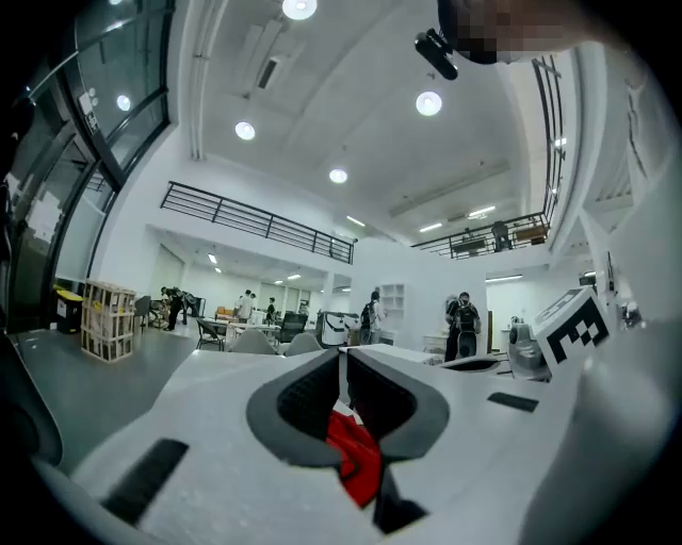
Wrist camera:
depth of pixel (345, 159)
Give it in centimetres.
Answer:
approx. 492.8 cm
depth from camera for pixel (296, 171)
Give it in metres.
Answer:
approx. 5.058 m
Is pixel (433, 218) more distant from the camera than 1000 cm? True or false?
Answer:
false
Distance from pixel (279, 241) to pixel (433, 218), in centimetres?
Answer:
approx. 727.3 cm
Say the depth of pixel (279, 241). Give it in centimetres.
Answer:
approx. 449.1 cm
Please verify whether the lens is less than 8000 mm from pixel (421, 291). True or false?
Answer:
true
